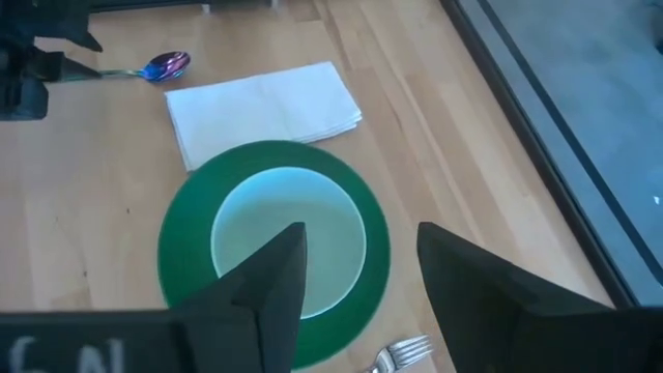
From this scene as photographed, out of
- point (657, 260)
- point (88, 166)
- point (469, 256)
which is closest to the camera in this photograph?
point (469, 256)

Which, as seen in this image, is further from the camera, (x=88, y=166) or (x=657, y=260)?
(x=657, y=260)

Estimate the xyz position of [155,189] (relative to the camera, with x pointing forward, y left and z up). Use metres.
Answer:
(0.400, 0.207, -0.003)

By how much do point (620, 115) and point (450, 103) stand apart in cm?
208.2

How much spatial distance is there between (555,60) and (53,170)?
248.8cm

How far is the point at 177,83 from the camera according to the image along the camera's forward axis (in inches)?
18.06

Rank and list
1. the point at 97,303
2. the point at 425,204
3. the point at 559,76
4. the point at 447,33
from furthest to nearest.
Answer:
1. the point at 559,76
2. the point at 447,33
3. the point at 425,204
4. the point at 97,303

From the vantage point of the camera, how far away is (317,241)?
1.321 feet

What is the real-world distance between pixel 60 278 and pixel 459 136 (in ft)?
1.78

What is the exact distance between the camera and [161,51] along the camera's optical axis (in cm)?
47.2

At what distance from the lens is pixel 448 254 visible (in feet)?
0.27

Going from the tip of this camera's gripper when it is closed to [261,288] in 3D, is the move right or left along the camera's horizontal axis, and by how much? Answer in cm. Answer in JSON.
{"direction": "left", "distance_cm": 2.5}

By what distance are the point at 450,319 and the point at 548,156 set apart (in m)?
0.55

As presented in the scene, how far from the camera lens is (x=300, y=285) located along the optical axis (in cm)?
10.5

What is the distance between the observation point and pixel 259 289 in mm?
68

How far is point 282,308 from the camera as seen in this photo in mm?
85

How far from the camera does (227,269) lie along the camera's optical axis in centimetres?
32.6

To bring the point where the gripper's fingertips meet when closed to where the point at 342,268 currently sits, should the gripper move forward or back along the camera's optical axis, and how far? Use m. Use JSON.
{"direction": "forward", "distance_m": 0.244}

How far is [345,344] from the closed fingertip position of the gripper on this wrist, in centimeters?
28.2

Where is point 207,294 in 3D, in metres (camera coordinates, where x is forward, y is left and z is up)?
(0.064, 0.023, -0.021)

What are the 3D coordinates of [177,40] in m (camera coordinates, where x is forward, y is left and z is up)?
(0.484, 0.221, 0.211)

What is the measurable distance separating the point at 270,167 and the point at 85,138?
228 mm

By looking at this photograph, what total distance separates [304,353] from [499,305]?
1.054 feet

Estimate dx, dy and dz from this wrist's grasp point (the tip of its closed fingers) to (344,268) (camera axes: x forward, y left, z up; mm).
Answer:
(243, -4, -67)

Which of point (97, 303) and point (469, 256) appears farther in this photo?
point (97, 303)

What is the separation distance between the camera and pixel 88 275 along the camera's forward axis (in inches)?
13.90

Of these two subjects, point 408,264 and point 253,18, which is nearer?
point 408,264
